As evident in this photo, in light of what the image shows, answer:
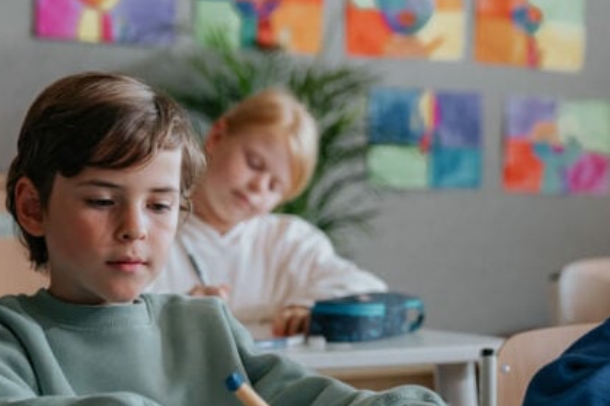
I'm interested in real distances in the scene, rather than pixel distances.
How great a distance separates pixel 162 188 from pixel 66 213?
89mm

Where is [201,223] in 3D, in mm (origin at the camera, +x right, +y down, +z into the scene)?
(-194, 38, 3141)

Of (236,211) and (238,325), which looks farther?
(236,211)

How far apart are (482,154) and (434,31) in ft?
1.36

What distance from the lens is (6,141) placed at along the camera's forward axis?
4.50 m

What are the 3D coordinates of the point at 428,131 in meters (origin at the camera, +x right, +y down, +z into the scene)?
(0.38, -0.22, 5.09)

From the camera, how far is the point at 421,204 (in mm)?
5101

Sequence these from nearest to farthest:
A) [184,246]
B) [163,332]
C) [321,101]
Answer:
1. [163,332]
2. [184,246]
3. [321,101]

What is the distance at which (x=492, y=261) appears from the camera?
5213mm

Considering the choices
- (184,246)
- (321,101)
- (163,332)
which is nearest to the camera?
(163,332)

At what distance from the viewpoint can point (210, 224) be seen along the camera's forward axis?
314cm

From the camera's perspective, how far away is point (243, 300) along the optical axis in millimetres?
3115

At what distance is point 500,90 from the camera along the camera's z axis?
205 inches

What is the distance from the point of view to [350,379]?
2.66 metres

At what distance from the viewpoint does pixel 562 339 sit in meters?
1.89

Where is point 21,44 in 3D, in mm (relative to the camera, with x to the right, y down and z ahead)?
(-769, -430, 4534)

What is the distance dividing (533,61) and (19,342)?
399 cm

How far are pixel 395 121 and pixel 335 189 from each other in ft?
1.11

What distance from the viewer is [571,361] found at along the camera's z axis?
1584 mm

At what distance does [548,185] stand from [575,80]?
0.35m

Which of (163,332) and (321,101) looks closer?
(163,332)

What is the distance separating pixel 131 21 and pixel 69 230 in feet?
10.6
